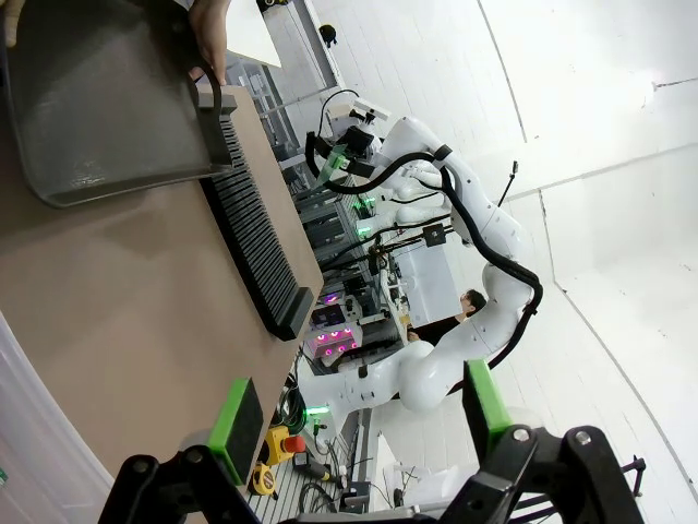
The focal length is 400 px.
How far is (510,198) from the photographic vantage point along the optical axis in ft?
13.654

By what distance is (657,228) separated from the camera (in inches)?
157.03

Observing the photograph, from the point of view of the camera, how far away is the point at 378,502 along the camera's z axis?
113.4 centimetres

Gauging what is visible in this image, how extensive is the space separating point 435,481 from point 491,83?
148.82 inches

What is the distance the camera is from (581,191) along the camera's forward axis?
156.60 inches

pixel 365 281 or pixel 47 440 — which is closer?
pixel 47 440

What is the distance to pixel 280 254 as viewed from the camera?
0.825 meters

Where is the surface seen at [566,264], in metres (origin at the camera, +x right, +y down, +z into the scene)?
(2.718, -0.038, 4.424)

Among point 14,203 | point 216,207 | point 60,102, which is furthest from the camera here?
point 216,207

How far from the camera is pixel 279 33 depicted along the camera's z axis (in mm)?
3418

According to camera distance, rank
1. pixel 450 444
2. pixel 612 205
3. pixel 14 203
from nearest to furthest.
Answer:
1. pixel 14 203
2. pixel 450 444
3. pixel 612 205

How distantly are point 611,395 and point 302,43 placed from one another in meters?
4.309

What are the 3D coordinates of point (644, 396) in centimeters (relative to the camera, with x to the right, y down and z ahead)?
(245.9, 107.3, 251.4)

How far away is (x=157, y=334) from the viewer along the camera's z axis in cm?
43.6

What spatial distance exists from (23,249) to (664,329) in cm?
438.6

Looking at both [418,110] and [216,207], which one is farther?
[418,110]

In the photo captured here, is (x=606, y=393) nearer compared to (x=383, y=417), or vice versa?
(x=606, y=393)

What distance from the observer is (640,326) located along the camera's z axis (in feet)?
10.452

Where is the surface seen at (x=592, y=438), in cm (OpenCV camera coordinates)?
(7.4, 5.1, 9.6)

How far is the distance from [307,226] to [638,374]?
3089 mm

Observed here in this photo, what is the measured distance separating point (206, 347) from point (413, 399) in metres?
0.593

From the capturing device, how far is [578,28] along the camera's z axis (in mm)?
3139

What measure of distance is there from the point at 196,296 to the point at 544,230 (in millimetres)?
4546
